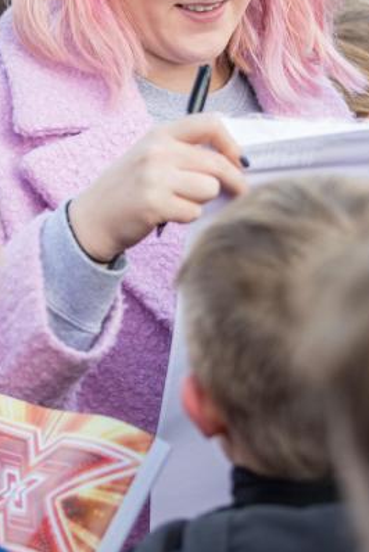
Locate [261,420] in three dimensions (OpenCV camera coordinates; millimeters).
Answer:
(84, 159, 1821)

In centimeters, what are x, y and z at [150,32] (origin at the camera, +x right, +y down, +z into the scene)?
(-5, -40, 266)

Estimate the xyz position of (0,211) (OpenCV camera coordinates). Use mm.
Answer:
(-285, -100, 2534)

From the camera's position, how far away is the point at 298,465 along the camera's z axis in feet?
5.97

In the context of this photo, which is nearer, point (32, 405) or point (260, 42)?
point (32, 405)

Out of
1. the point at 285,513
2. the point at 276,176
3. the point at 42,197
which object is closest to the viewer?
the point at 285,513

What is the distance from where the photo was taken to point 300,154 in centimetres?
215

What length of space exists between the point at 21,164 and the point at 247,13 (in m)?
0.54

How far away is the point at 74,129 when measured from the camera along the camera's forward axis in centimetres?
258

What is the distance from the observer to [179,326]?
212 cm

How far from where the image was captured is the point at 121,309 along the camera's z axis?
236 cm

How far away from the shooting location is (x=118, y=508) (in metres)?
2.08

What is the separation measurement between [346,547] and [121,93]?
1.06m

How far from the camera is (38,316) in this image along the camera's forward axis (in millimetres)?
2262

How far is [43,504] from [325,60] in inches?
43.1

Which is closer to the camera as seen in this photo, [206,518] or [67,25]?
[206,518]

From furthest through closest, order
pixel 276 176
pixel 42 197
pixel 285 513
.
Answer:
pixel 42 197 → pixel 276 176 → pixel 285 513

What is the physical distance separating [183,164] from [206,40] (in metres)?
0.61

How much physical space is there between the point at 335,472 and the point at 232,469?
0.14 meters

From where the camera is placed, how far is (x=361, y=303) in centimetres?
125

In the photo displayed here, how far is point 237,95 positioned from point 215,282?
3.31 ft

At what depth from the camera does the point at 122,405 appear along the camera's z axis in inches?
99.9
